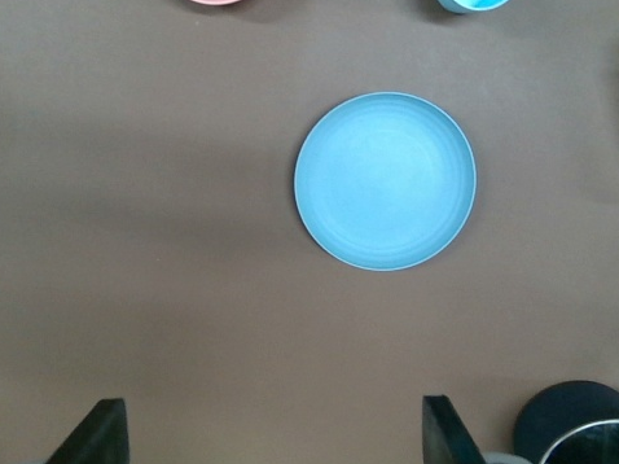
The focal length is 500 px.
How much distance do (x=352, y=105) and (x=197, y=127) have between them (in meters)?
0.178

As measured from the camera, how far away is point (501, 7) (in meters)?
0.521

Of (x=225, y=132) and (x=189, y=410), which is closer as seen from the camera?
(x=225, y=132)

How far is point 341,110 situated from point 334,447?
433 mm

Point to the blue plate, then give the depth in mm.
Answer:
(385, 180), 569 mm

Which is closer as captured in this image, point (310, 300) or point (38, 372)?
point (310, 300)

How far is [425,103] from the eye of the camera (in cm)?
53.5

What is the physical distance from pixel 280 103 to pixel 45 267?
35.8cm

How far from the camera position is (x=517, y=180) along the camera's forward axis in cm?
56.5

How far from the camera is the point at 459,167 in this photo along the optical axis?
556mm

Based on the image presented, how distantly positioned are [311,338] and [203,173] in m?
0.241

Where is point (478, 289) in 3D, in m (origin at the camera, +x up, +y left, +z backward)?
(-0.069, -0.202, -0.599)

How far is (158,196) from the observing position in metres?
0.593

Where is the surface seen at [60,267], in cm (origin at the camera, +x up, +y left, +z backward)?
(-4.4, 31.1, -62.3)

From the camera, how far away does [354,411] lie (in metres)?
0.649

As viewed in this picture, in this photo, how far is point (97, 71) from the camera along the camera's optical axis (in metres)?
0.561

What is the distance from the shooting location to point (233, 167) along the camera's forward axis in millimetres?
580

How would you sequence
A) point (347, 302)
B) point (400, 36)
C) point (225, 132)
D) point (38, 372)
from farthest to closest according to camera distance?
point (38, 372), point (347, 302), point (225, 132), point (400, 36)
